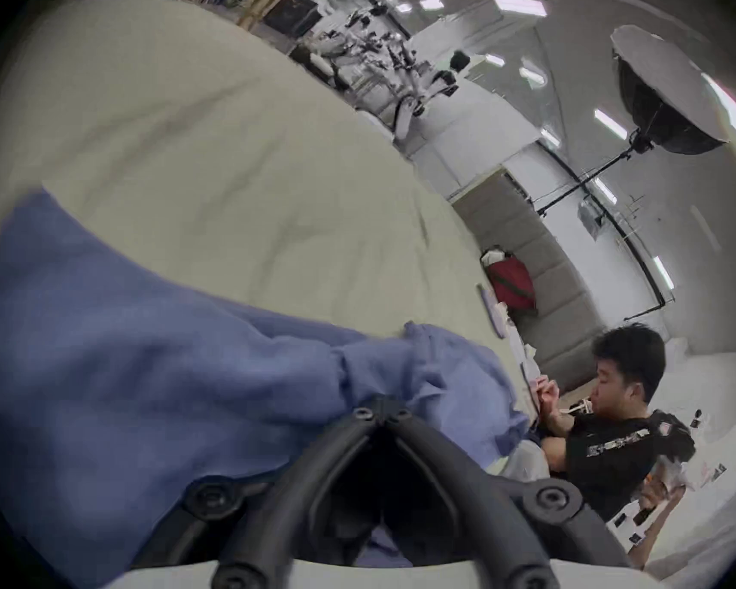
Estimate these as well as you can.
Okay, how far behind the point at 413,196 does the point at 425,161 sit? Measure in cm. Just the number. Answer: 229.2
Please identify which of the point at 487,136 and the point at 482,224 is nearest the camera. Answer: point at 482,224
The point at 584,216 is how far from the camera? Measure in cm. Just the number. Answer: 473.8
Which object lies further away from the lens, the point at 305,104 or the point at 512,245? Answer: point at 512,245
